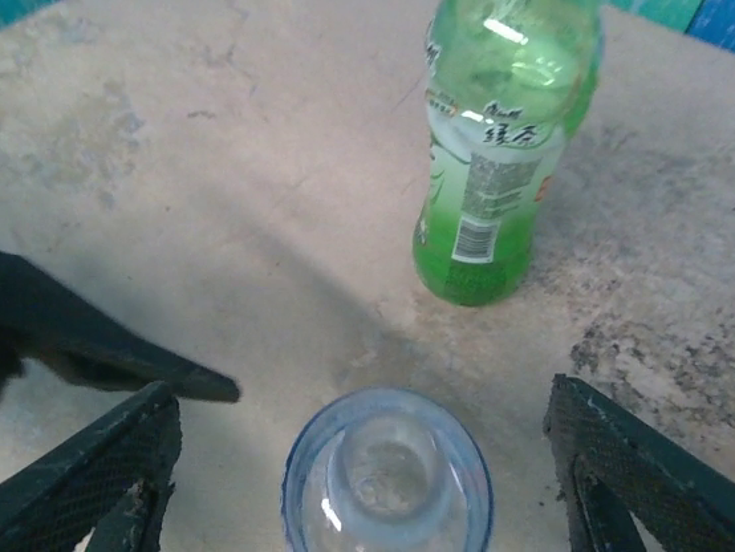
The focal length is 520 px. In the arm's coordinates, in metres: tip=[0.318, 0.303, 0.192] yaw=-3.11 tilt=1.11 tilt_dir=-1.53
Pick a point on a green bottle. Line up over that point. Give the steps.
Green bottle: at (512, 35)
Where the gripper would land: (380, 527)
Gap right in the picture ≈ 0.050 m
Gap up in the picture ≈ 0.123 m
Picture right, in the arm's axes = (cos(yaw), sin(yaw)) = (cos(-3.11), sin(-3.11)) = (-1.000, -0.032)
Picture up, in the arm's axes = (-sin(yaw), cos(yaw)) = (0.032, -1.000)
Move = gap right · picture right + gap up · picture up = 0.050 · (-1.000, -0.032) + 0.123 · (0.032, -1.000) = (-0.046, -0.125) m
New position = tip + move = (0.318, 0.303) + (-0.046, -0.125) = (0.272, 0.178) m
Distance to move = √((-0.046)² + (-0.125)²) = 0.133 m
Lined up before moving (within 0.02 m)? 0.133 ≥ 0.02, so no
